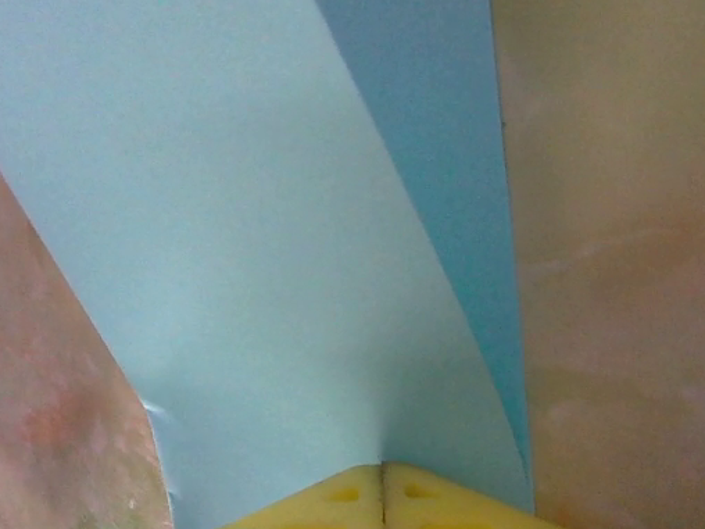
What distance separates the point at (6, 329) from the point at (533, 14) in cm? Return JSON.

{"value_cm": 20.9}

What distance separates the point at (515, 24) from the point at (296, 53) in cm? Return JSON.

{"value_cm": 3.8}

What distance separates the point at (369, 264) from the point at (196, 193) in cm? Return JSON.

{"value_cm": 4.6}

Report the depth value at the point at (515, 24). Measure in cm. Return JSON.

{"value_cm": 6.9}

